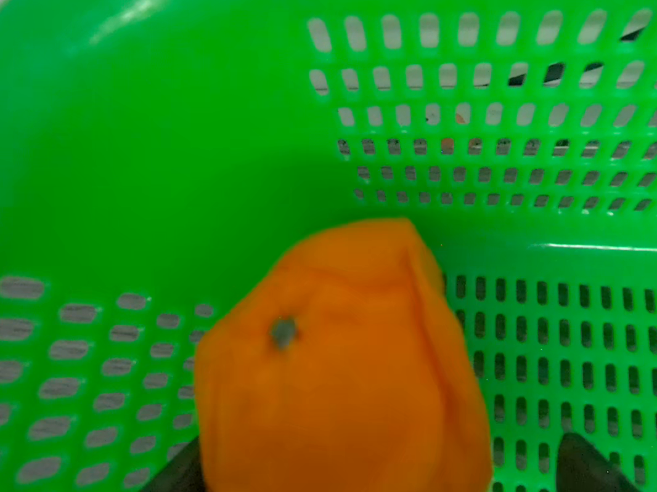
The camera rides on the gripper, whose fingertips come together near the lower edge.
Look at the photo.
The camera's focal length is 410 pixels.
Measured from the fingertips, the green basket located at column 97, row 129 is 8.9 centimeters away.
